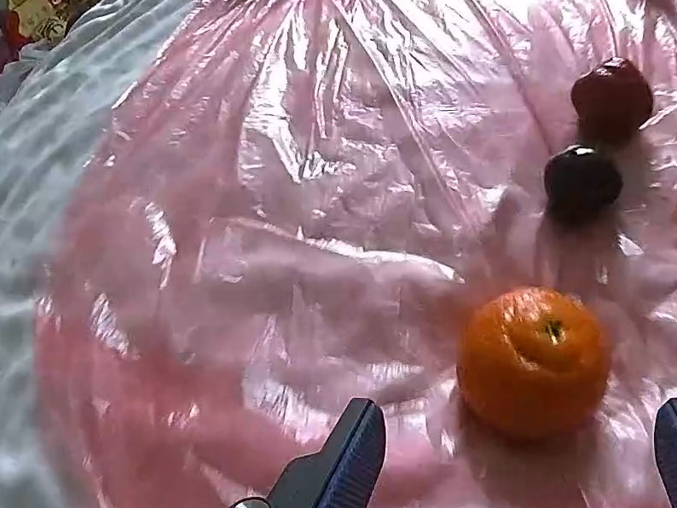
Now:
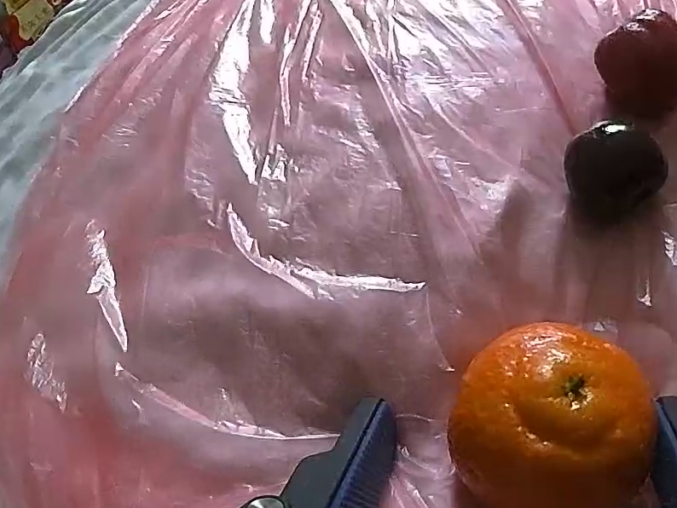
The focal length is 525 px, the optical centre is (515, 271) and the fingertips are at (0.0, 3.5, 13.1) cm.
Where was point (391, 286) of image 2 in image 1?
[408, 260]
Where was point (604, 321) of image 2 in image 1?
[571, 294]
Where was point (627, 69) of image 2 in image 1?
[595, 106]
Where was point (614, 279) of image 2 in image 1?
[579, 263]
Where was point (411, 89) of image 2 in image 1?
[426, 114]
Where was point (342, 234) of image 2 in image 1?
[369, 222]
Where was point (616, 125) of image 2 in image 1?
[584, 148]
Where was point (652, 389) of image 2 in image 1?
[608, 342]
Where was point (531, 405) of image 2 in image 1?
[522, 337]
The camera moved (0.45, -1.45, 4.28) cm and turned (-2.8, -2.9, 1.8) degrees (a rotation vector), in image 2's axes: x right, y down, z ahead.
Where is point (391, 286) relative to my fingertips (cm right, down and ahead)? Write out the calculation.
Match in image 1: (408, 260)
Lens distortion: small
Corrected for the turn = (408, 260) rotated by (2.8, 2.9, -1.8) degrees = (435, 237)
Shift in y = 237 - 286 = -49 px
Pixels from centre = 237 - 271 = -34 px
Depth = (focal length × move down - pixels from centre × move ahead) / shift = (525 × (-1.45) - (-34) × 4.28) / (-49) = (-761.25 - (-145.52)) / (-49) = -615.73 / (-49) = 12.6 cm
Right of the camera = (x - centre x) × depth / focal length = (391 - 515) × 12.6 / 525 = -3.0 cm
Down from the camera = (y - centre y) × depth / focal length = (286 - 271) × 12.6 / 525 = 0.4 cm
From the fingertips = (right, down, depth) - fingertips = (-3.0, 0.4, 12.6) - (0.0, 3.5, 13.1) = (-3.0, -3.1, -0.5) cm
Between the fingers? no
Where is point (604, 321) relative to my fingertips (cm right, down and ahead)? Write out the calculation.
Match in image 1: (571, 294)
Lens distortion: small
Corrected for the turn = (571, 294) rotated by (2.8, 2.9, -1.8) degrees = (598, 266)
Shift in y = 266 - 321 = -55 px
Pixels from centre = 266 - 271 = -5 px
Depth = (focal length × move down - pixels from centre × move ahead) / shift = (525 × (-1.45) - (-5) × 4.28) / (-55) = (-761.25 - (-21.4)) / (-55) = -739.85 / (-55) = 13.5 cm
Right of the camera = (x - centre x) × depth / focal length = (604 - 515) × 13.5 / 525 = 2.3 cm
Down from the camera = (y - centre y) × depth / focal length = (321 - 271) × 13.5 / 525 = 1.3 cm
From the fingertips = (right, down, depth) - fingertips = (2.3, 1.3, 13.5) - (0.0, 3.5, 13.1) = (2.3, -2.2, 0.4) cm
Between the fingers? no
